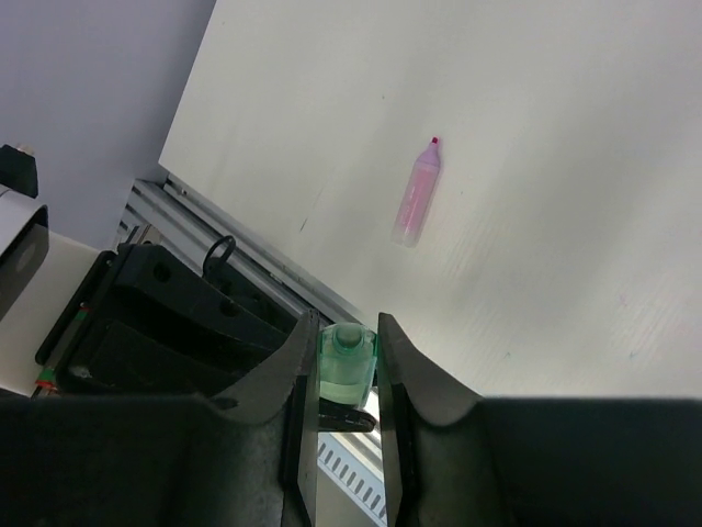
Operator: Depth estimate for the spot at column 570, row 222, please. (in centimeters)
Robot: About 34.0 cm from the camera.
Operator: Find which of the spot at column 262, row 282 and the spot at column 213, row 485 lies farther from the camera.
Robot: The farther one is the spot at column 262, row 282.
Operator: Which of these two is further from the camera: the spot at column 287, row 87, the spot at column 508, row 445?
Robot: It would be the spot at column 287, row 87.
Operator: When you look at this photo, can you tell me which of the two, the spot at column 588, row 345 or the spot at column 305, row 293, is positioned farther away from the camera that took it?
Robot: The spot at column 305, row 293 is the farther one.
